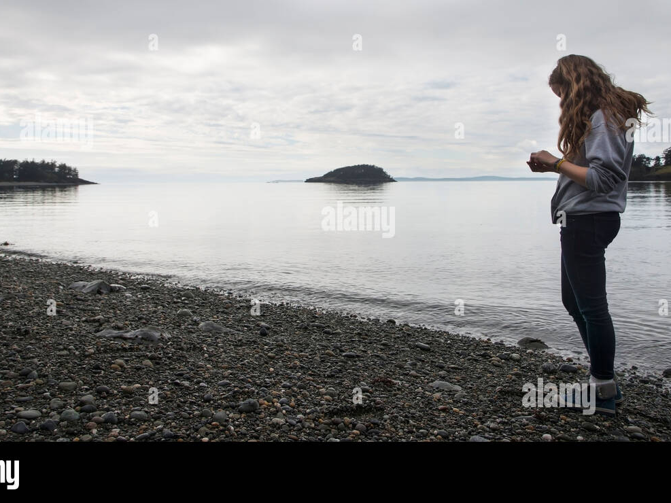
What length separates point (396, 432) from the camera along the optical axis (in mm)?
5167

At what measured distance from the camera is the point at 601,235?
4.79 meters

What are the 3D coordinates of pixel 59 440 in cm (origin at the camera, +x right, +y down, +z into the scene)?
(-235, 162, 469)

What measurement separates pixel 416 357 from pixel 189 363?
331cm

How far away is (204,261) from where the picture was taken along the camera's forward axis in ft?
68.1

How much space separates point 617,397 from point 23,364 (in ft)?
22.6

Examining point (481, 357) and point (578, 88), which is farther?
point (481, 357)

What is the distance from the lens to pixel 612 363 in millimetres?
5161

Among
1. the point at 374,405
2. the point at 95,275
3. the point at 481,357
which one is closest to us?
the point at 374,405

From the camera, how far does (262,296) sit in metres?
14.2

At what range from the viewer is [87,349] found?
747cm

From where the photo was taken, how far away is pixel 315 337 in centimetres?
923

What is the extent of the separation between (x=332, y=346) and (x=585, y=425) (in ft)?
13.8

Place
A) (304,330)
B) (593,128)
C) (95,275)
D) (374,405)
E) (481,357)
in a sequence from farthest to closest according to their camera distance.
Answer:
(95,275) → (304,330) → (481,357) → (374,405) → (593,128)

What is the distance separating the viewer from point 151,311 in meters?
10.8

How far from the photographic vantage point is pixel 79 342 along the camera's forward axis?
7.81 meters

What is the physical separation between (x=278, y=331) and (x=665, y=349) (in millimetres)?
6834

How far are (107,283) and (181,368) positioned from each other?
24.7ft

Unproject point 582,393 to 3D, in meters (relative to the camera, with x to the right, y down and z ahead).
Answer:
(2.73, 1.56, 5.81)

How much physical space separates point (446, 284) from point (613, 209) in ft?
36.8

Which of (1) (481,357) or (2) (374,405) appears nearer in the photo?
(2) (374,405)

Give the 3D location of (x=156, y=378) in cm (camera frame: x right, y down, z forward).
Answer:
(-212, 151, 646)

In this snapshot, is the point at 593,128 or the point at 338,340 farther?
the point at 338,340
